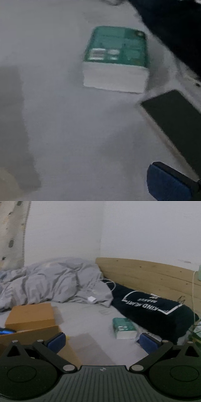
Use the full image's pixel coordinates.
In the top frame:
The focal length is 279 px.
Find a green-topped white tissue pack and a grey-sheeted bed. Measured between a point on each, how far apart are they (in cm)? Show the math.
Green-topped white tissue pack: at (115, 60), depth ≈ 39.7 cm
Grey-sheeted bed: at (61, 41), depth ≈ 56.3 cm
Gap across the image ≈ 9.7 cm
Depth gap = 56.3 − 39.7 = 16.6 cm
Straight-line distance = √(gap across the image² + depth gap²) = √(9.7² + 16.6²) = 19.2 cm
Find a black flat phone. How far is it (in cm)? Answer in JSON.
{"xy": [187, 130], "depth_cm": 34.1}
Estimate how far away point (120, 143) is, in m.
0.34
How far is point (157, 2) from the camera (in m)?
0.60
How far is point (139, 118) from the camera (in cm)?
36.9
